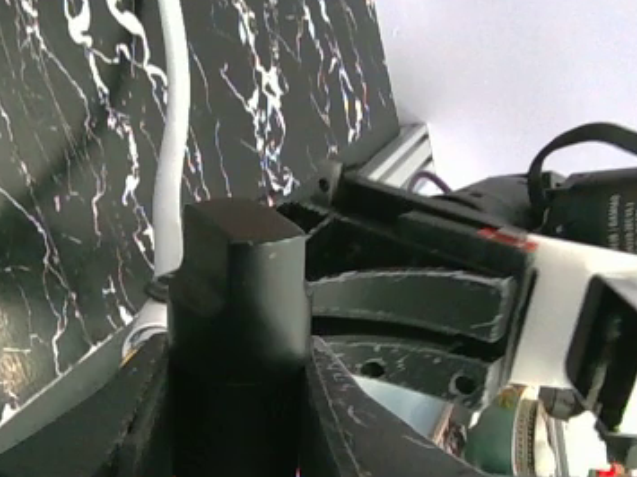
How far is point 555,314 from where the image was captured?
257 millimetres

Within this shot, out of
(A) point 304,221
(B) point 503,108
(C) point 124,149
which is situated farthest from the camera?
(B) point 503,108

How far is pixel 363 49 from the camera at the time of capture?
75.4cm

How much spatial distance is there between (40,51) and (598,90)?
2.007 feet

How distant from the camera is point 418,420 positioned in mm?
852

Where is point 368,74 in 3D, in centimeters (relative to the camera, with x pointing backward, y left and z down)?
(-76.5, -5.2, -17.6)

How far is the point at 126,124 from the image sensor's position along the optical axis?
0.44 m

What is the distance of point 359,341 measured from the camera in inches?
10.03

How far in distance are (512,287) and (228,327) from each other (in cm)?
14.8

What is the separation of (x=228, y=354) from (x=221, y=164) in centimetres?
42.3

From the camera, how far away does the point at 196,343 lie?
118mm

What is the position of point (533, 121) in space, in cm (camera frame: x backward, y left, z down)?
(-83.0, -24.3, -13.4)

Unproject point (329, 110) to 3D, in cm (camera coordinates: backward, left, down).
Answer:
(-68.4, -0.9, -12.4)

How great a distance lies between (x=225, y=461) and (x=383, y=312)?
0.14 m

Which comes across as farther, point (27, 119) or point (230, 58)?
point (230, 58)

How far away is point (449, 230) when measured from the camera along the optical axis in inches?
10.12

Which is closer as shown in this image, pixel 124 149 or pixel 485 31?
pixel 124 149

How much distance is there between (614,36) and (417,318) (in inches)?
24.50

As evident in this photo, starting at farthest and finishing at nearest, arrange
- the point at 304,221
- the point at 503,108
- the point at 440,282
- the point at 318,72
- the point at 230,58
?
the point at 503,108 → the point at 318,72 → the point at 230,58 → the point at 304,221 → the point at 440,282

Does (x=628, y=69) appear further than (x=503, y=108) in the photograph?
No

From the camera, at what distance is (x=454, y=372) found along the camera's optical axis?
0.25 meters

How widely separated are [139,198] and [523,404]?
686mm

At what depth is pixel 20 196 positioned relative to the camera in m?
0.37
